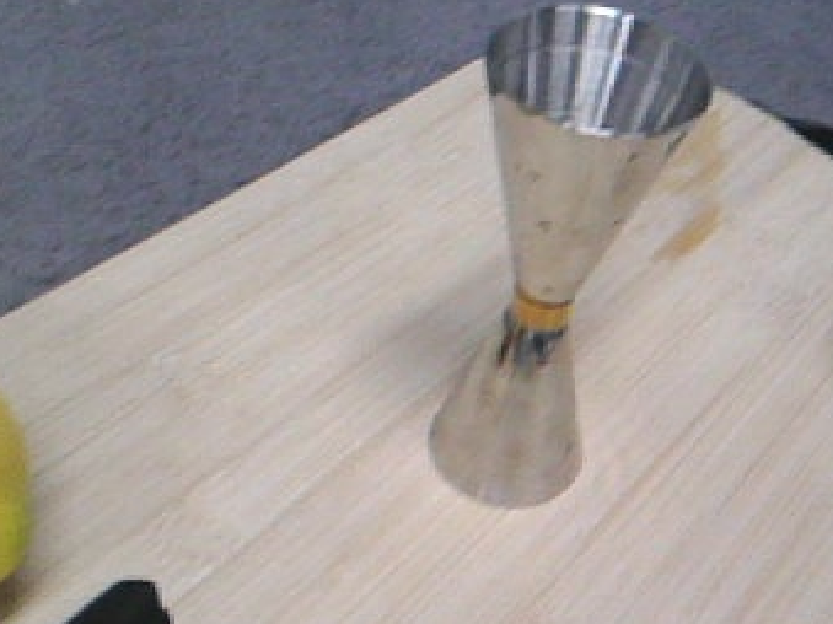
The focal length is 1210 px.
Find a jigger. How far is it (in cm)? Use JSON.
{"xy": [598, 94], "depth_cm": 26.0}
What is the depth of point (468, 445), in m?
0.302
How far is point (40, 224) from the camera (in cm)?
37.1
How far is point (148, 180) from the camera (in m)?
0.395
